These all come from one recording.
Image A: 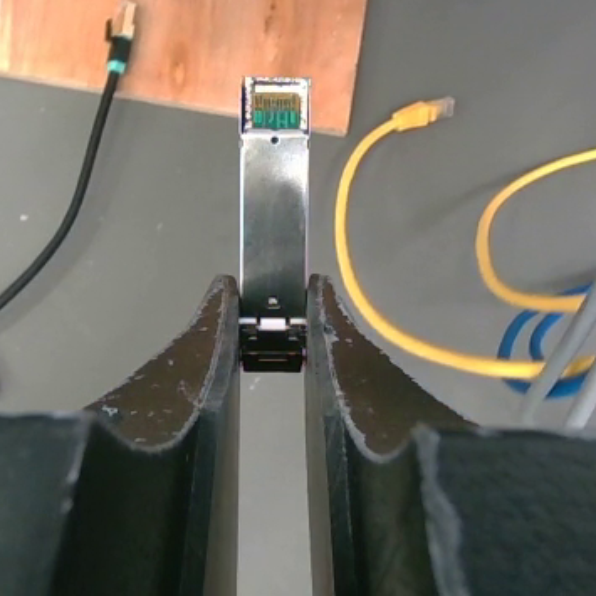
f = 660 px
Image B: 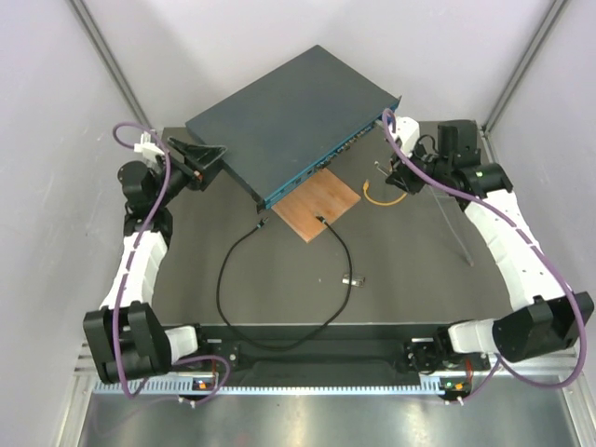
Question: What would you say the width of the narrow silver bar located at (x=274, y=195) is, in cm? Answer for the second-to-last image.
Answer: 1.2 centimeters.

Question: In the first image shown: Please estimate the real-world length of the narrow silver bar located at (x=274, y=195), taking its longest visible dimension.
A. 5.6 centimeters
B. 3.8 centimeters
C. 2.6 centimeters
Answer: A.

